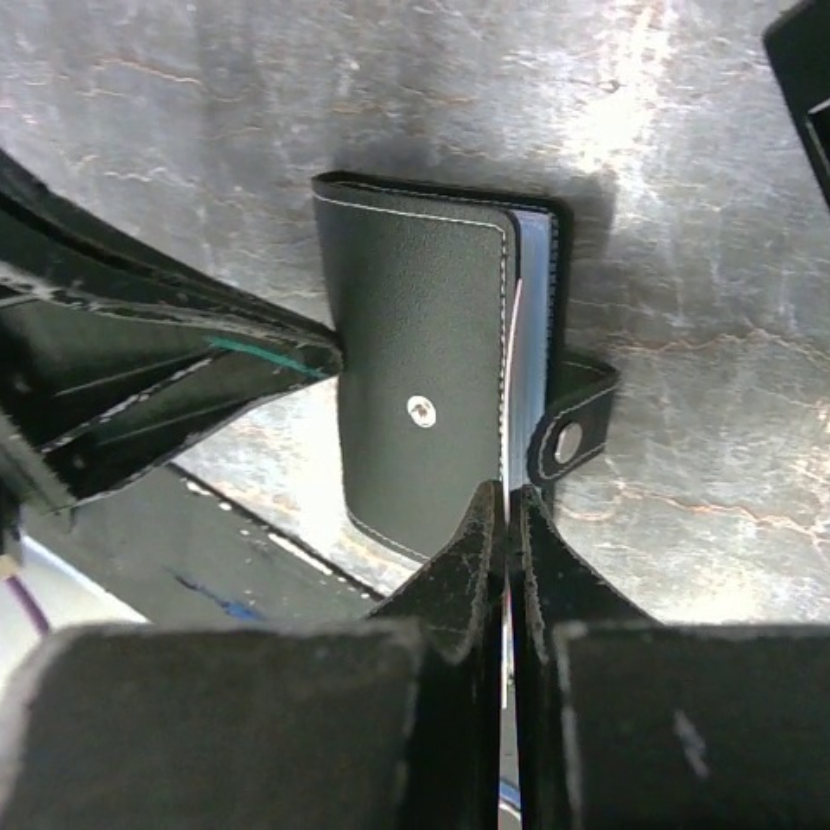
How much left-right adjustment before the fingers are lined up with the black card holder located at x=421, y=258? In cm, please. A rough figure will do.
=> 2 cm to the left
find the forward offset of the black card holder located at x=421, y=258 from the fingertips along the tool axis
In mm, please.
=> 51 mm
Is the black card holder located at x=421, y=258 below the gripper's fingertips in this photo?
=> no
